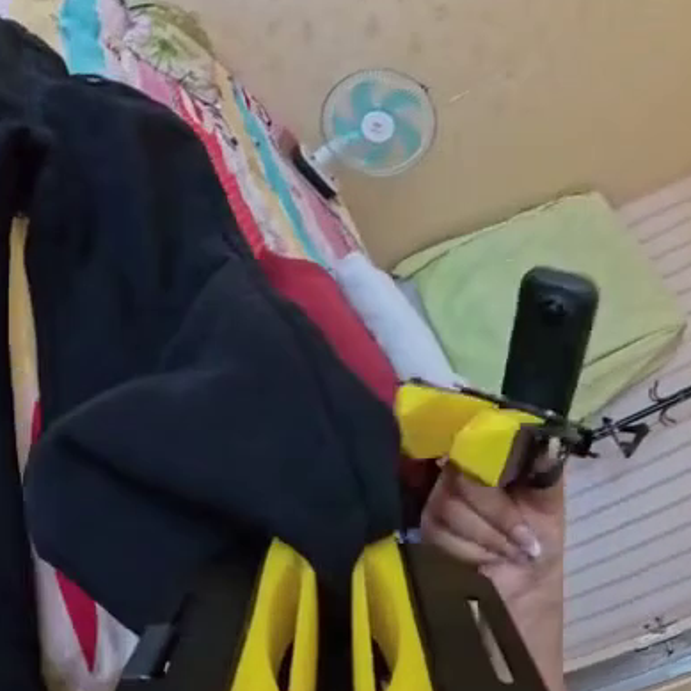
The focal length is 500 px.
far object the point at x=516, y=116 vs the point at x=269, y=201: point at x=516, y=116
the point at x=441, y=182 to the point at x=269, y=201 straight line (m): 1.28
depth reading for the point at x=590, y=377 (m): 2.09
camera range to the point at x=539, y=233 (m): 2.40
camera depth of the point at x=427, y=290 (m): 2.50
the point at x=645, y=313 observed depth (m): 2.14
